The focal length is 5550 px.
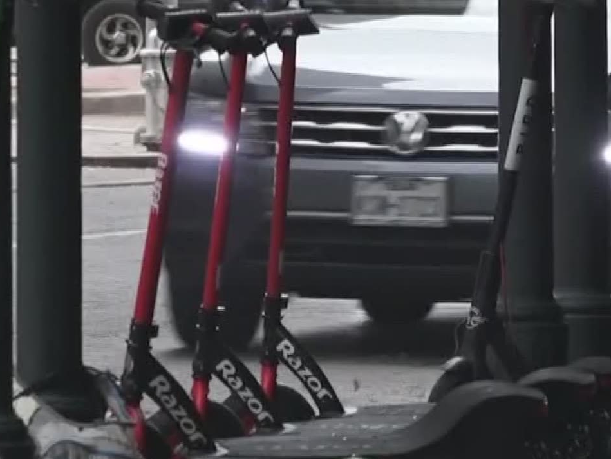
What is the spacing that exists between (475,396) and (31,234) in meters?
1.36

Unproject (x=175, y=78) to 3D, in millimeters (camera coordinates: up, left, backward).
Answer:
(377, 325, -13857)

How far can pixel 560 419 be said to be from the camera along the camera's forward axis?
584 inches

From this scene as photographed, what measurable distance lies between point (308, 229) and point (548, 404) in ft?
17.9

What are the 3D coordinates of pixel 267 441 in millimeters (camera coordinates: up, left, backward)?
(-532, 95, -13918)

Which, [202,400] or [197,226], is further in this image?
[197,226]

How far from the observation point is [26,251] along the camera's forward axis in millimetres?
14445

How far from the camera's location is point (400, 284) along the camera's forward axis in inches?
789

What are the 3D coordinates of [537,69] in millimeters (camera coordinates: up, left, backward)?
(445, -645, -15428)

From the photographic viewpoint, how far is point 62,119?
14365 mm

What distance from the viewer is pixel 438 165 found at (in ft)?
65.7

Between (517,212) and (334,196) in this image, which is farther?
(334,196)

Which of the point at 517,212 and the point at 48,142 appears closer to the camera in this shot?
the point at 48,142

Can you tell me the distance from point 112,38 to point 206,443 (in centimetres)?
4501

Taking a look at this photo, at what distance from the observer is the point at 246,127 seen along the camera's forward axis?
20.1 metres

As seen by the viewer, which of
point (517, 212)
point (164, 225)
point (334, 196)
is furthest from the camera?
point (334, 196)

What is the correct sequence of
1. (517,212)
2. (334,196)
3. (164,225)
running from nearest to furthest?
(164,225), (517,212), (334,196)

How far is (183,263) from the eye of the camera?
20.5 meters

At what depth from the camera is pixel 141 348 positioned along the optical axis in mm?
14150

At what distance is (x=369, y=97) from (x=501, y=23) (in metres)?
3.49

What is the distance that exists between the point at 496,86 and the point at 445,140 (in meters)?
0.28

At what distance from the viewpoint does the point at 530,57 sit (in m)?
15.5

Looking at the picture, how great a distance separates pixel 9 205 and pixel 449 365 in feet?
6.63
